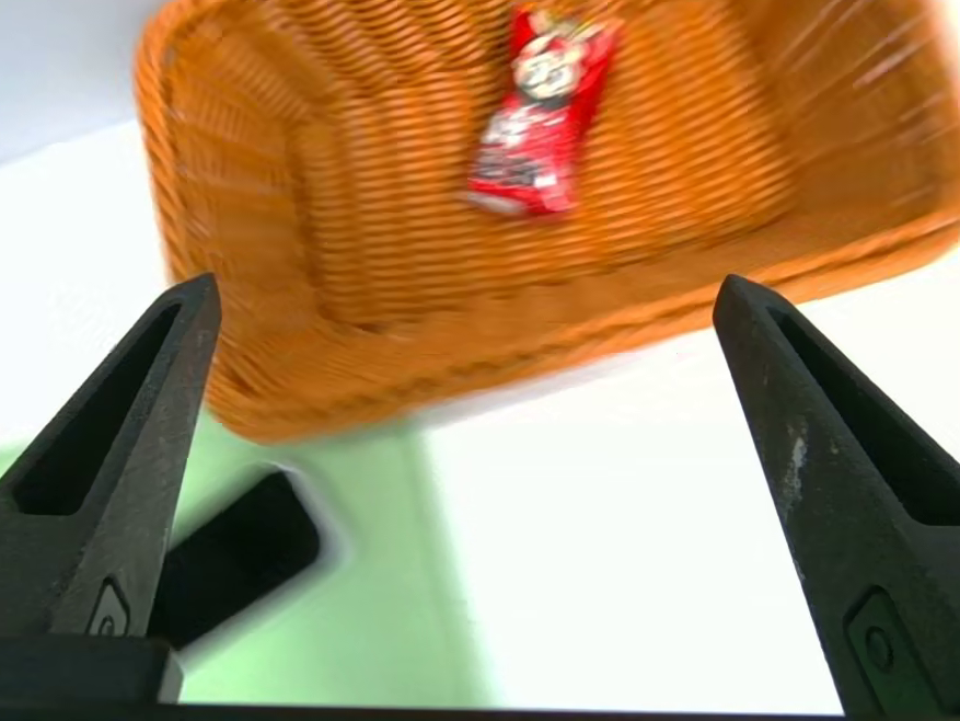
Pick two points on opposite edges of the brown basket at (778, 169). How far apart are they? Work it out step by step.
True size ≈ 28.9 cm
Opposite edges: (163, 228), (933, 15)
Size in the image = √((933 - 163)² + (228 - 15)²) = 799 px
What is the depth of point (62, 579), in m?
0.07
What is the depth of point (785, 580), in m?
0.30
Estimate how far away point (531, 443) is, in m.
0.34
